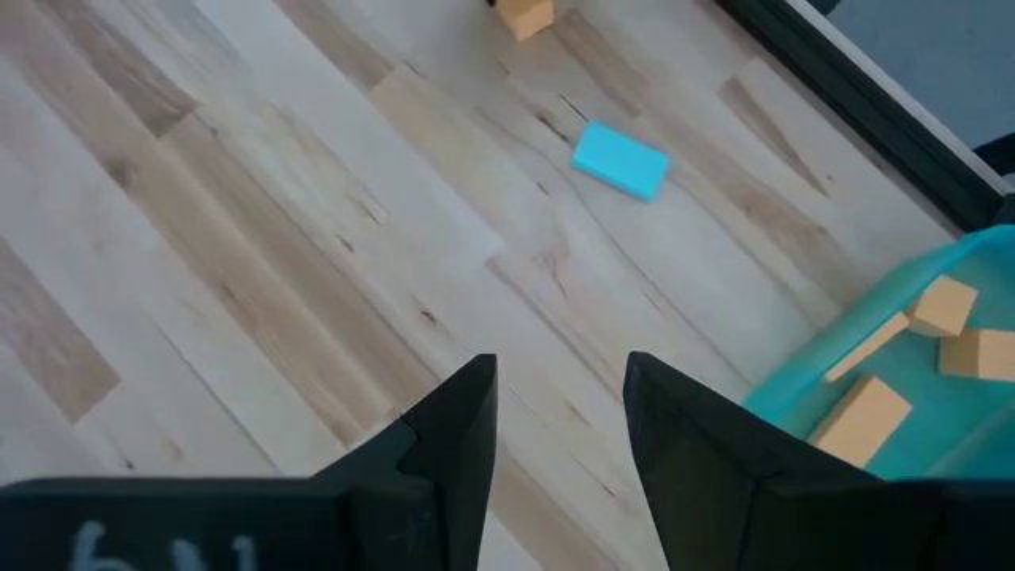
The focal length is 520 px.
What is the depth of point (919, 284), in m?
0.293
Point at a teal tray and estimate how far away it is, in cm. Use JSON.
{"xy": [953, 441], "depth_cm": 33.1}
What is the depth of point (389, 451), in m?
0.065
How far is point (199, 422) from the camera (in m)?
0.357
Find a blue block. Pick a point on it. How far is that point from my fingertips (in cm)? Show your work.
Where the fingertips would meet: pixel (563, 377), depth: about 10.9 cm
Blue block: pixel (625, 164), depth: about 34.5 cm
Ahead = object depth - fingertip depth = 34.5 - 10.9 = 23.6 cm
Right of the fingertips: about 6.5 cm
Down from the fingertips: about -10.2 cm
Distance = sqrt(ahead^2 + right^2 + down^2) = sqrt(23.6^2 + 6.5^2 + (-10.2)^2) = 26.5 cm
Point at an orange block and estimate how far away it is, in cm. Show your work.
Position in the image: (977, 354)
Edge pixels: (976, 330), (976, 376)
Size in pixels = 376 - 330 = 46 px
Actual size: about 2.8 cm
Depth = focal length * actual size / size in pixels = 520 * 2.8 / 46 = 31.7 cm
